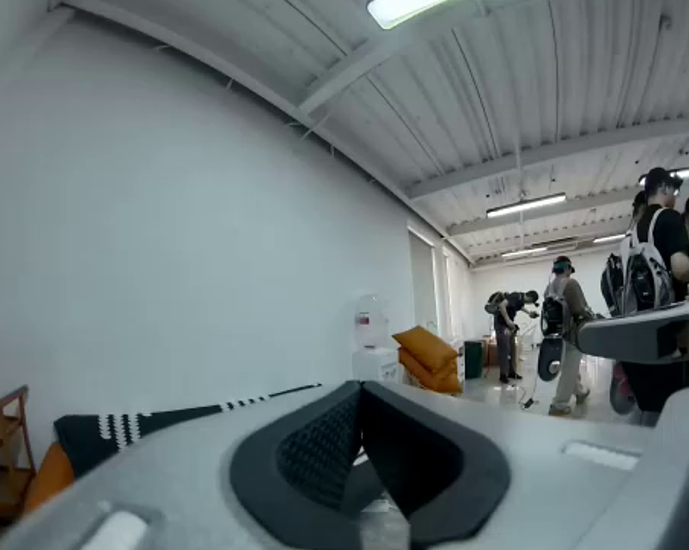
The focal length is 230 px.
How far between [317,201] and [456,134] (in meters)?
1.62

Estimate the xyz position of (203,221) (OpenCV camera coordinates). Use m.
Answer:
(-0.788, -0.296, 1.171)

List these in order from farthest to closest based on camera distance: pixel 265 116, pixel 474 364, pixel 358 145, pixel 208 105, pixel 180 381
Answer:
pixel 474 364 → pixel 358 145 → pixel 265 116 → pixel 208 105 → pixel 180 381

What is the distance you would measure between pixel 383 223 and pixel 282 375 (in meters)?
2.00

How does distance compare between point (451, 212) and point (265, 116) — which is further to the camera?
point (451, 212)

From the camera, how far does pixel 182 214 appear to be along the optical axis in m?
1.08

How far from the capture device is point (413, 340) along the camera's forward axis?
78.57 inches

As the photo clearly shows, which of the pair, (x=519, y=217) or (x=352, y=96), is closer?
(x=352, y=96)

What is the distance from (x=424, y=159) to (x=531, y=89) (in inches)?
53.14

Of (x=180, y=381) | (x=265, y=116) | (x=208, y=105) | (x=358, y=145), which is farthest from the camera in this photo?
(x=358, y=145)

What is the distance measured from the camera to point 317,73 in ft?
4.72

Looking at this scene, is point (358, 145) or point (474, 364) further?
point (474, 364)

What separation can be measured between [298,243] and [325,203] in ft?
1.71

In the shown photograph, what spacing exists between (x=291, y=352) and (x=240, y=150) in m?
1.40

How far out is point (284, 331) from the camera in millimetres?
1452

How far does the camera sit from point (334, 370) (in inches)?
67.61

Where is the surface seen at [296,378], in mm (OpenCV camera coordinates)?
(-324, 688, 1447)

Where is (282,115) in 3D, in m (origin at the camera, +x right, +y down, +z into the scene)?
(-0.535, -1.347, 1.693)

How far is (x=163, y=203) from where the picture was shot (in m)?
1.01

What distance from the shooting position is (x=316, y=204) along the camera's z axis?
186.5cm

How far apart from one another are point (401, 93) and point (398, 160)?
93.0 cm

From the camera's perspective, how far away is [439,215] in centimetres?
384.1

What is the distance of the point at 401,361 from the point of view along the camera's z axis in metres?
1.94
